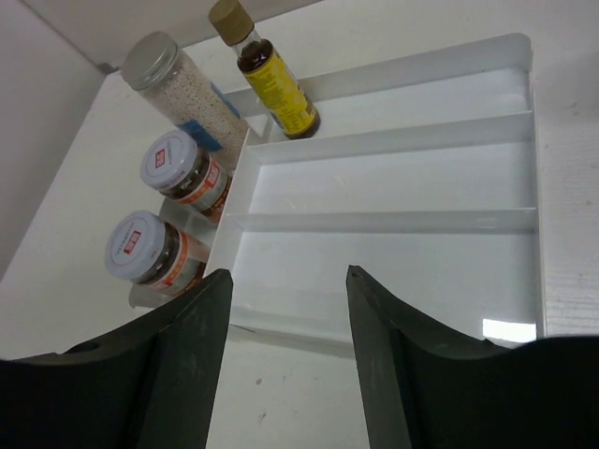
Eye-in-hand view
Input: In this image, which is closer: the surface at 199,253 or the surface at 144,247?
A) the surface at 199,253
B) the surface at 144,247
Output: B
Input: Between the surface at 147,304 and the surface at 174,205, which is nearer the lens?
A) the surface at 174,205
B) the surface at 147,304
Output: B
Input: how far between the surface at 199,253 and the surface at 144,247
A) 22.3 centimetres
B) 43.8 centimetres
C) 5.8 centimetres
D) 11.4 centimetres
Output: C
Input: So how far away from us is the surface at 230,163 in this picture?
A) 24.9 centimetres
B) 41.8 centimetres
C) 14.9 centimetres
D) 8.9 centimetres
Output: B
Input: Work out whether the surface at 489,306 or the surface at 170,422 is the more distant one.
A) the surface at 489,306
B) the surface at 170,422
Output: A
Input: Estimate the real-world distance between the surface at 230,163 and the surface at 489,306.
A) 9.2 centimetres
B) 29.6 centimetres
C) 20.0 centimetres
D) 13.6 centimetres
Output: B
